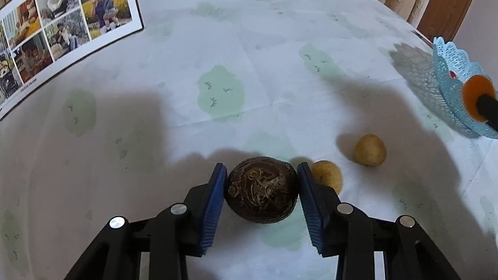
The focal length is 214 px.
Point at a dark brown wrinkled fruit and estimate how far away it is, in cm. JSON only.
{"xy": [262, 193], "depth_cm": 10.2}
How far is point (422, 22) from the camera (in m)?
1.142
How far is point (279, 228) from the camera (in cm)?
12.4
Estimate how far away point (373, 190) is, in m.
0.145
